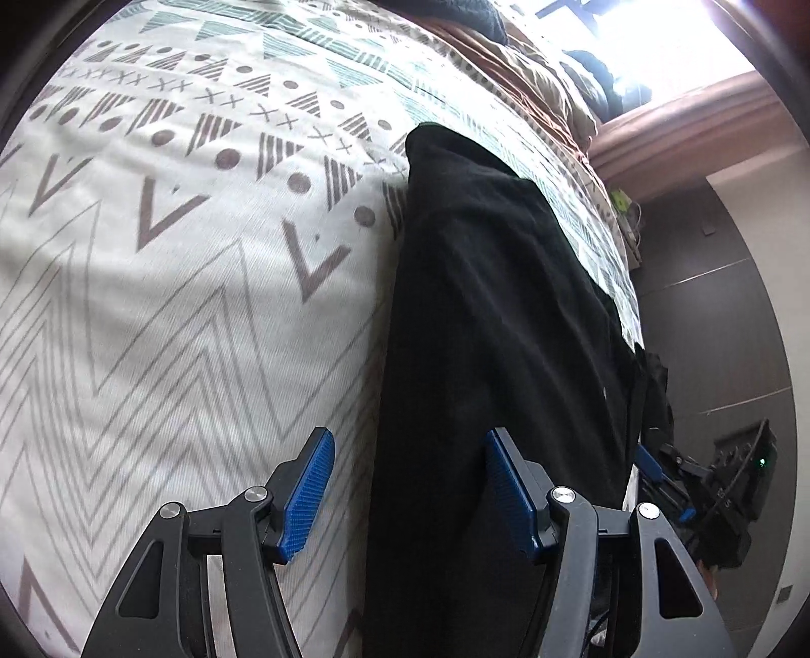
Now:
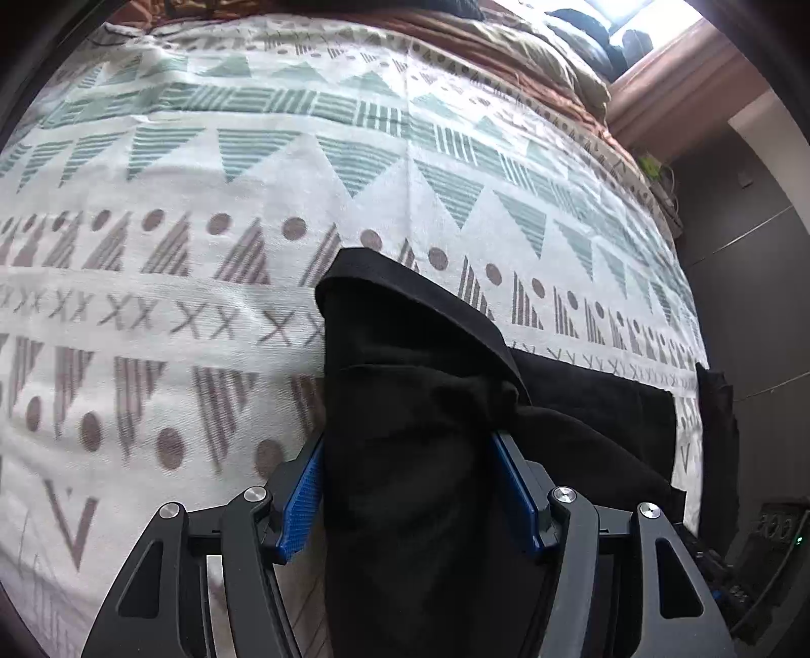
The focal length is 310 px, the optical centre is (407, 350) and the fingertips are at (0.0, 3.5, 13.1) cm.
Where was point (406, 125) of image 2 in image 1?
[444, 103]
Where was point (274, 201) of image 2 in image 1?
[370, 109]
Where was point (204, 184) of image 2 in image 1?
[323, 82]
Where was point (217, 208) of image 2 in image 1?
[334, 97]
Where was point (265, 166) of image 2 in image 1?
[363, 90]
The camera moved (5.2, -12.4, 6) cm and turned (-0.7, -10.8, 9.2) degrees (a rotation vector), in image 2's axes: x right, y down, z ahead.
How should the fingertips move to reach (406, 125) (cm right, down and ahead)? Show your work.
Match in image 1: (444, 103)
Lens distortion: large, but it has little effect on this depth
Corrected for the turn = (444, 103) rotated by (0.7, 10.8, -9.2) degrees = (463, 82)
Disparity in x = 463 − 406 = 57 px
Pixels from centre = 463 − 407 = 56 px
Depth = (focal length × move right − pixels from centre × move ahead) ÷ disparity = (310 × 5.2 − 56 × 6) ÷ 57 = (1612 − 336) ÷ 57 = 1276 ÷ 57 = 22.4 cm
Right of the camera ≈ -0.1 cm
Down from the camera ≈ -20.2 cm
From the fingertips = (right, down, depth) − fingertips = (-0.1, -20.2, 22.4) − (0.0, 3.5, 13.1) = (-0.1, -23.7, 9.3) cm
If I closed now, would that point be between the fingertips? no
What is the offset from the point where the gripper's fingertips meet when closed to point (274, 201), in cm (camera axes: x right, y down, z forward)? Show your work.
Match in image 1: (370, 109)
Lens distortion: large, but it has little effect on this depth
Corrected for the turn = (370, 109) rotated by (0.7, 10.8, -9.2) degrees = (390, 111)
Disparity in x = 390 − 274 = 116 px
Pixels from centre = 390 − 407 = -17 px
Depth = (focal length × move right − pixels from centre × move ahead) ÷ disparity = (310 × 5.2 − (-17) × 6) ÷ 116 = (1612 − (-102)) ÷ 116 = 1714 ÷ 116 = 14.8 cm
Right of the camera ≈ -7.5 cm
Down from the camera ≈ -8.4 cm
From the fingertips = (right, down, depth) − fingertips = (-7.5, -8.4, 14.8) − (0.0, 3.5, 13.1) = (-7.5, -11.9, 1.7) cm
If I closed now, would that point be between the fingertips? no
